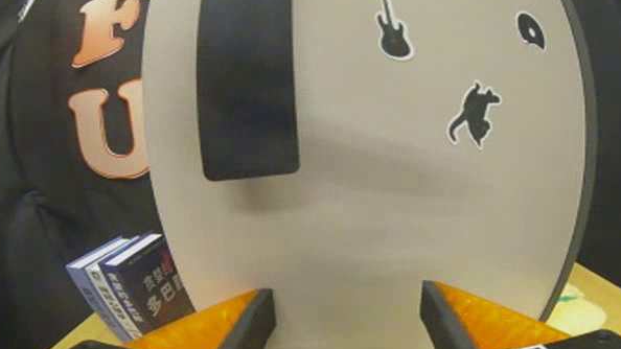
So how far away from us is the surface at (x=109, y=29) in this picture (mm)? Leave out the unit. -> 741
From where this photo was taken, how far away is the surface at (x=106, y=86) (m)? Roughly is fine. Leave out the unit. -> 0.76
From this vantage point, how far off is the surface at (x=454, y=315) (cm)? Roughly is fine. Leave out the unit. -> 11
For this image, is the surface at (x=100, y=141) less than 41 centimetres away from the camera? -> No.
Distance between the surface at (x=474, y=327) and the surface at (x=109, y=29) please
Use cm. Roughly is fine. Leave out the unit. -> 103
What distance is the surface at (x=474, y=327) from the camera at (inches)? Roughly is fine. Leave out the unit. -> 4
